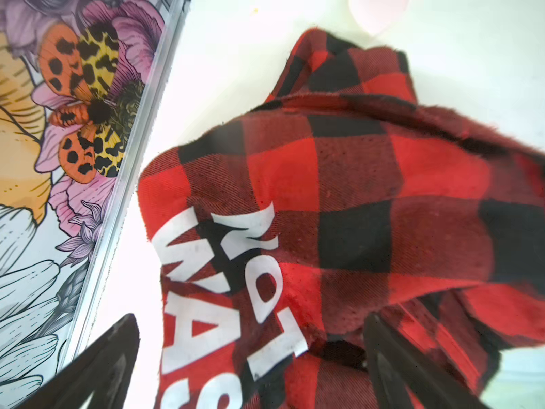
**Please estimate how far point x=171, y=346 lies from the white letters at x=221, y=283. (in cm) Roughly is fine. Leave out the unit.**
3

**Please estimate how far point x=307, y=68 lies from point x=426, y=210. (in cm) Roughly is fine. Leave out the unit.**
14

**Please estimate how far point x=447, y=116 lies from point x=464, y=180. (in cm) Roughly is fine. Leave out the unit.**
3

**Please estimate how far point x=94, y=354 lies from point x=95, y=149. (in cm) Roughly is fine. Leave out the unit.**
24

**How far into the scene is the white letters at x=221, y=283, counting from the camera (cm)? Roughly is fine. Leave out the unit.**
11

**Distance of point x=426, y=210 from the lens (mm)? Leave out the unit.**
113

